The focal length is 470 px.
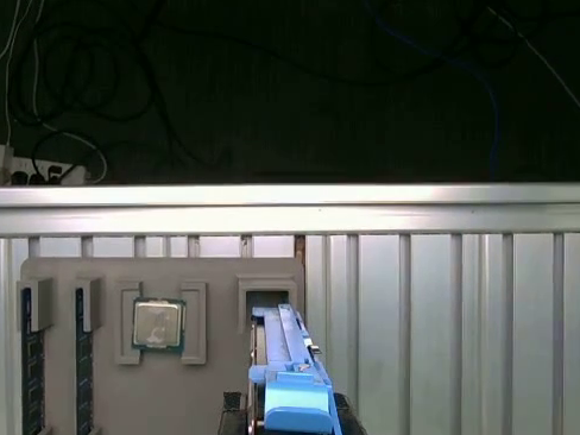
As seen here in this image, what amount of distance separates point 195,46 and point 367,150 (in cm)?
50.7

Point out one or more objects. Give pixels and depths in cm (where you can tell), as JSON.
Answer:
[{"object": "square processor chip", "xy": [157, 323], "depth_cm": 32.3}, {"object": "grey moulded tray", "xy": [215, 405]}]

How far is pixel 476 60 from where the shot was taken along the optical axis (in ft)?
4.066

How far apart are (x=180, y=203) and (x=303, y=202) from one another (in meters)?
0.092

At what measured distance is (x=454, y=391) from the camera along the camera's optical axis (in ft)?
1.183

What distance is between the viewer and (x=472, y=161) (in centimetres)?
123.9

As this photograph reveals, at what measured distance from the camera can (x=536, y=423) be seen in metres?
0.365

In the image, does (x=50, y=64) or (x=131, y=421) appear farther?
(x=50, y=64)

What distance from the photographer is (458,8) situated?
4.049 feet

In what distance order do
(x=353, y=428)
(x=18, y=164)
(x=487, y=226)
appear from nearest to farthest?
(x=353, y=428)
(x=487, y=226)
(x=18, y=164)

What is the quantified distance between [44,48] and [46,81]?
0.084 m

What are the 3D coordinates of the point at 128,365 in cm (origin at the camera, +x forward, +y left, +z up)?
(33.2, 11.7, -10.8)

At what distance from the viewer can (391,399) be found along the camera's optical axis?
1.170 ft

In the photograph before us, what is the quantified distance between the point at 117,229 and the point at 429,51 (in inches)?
43.25

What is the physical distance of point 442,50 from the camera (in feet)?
4.042

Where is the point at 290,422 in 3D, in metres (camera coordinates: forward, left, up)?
(0.121, 0.000, -0.054)

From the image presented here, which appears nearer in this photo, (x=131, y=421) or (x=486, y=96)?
(x=131, y=421)

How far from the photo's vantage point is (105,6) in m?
1.164
